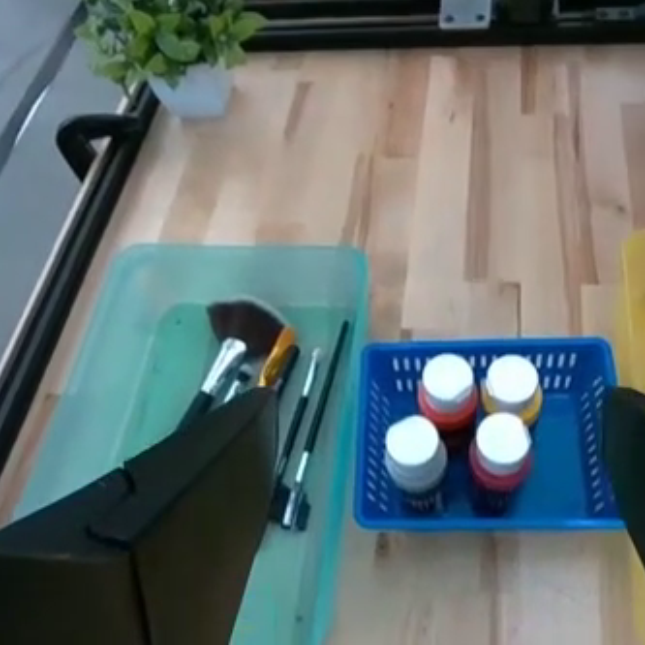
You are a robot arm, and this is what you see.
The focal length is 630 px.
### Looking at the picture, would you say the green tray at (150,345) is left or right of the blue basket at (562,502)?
Left.

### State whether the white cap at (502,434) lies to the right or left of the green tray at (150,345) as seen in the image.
Right.

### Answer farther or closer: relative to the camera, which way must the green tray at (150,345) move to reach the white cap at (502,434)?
Closer.

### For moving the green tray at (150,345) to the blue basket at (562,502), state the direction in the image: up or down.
Down.

